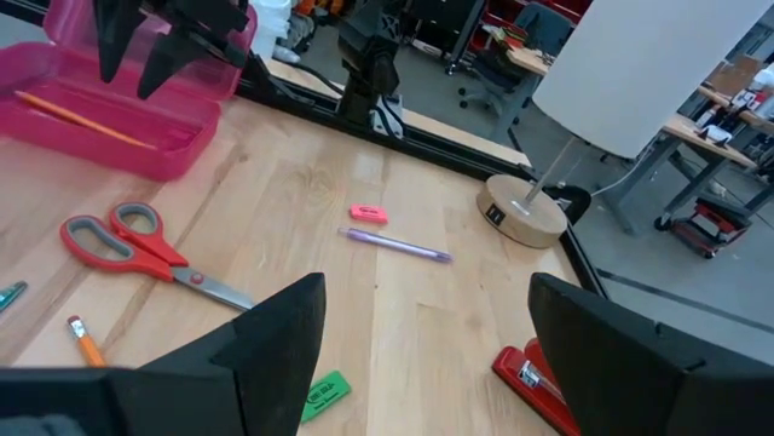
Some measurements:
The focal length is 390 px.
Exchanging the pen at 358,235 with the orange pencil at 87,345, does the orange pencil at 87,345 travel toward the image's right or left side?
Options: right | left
right
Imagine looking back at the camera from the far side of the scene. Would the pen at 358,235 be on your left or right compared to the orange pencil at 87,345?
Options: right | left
left
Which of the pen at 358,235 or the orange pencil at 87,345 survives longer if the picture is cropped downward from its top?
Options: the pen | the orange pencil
the orange pencil
